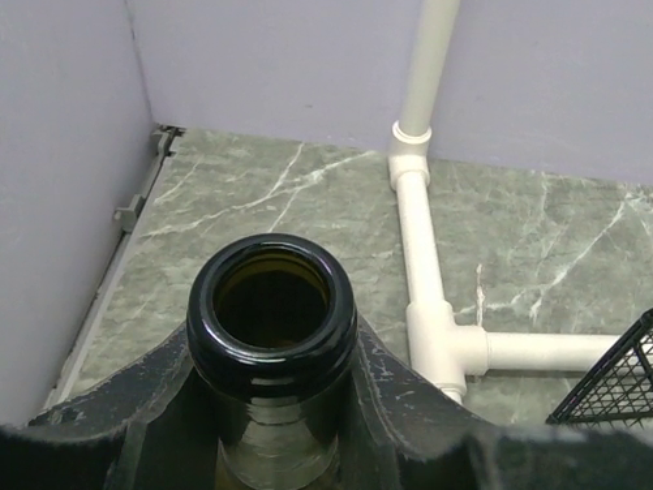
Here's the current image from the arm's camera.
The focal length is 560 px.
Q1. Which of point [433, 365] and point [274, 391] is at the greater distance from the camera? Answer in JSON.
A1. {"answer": "point [433, 365]"}

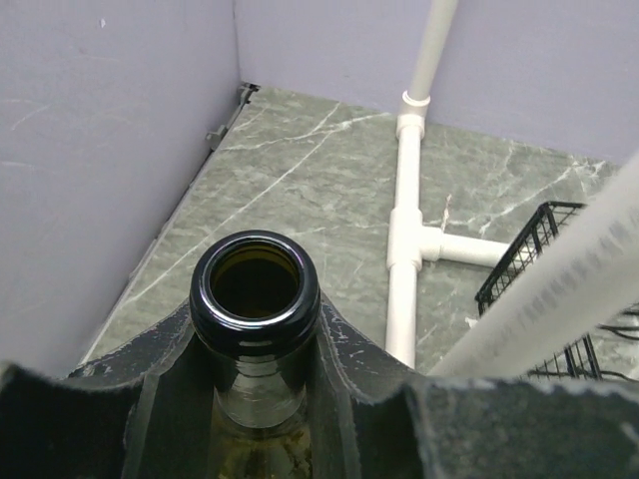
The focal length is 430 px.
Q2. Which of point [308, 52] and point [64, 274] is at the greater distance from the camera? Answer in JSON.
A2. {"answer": "point [308, 52]"}

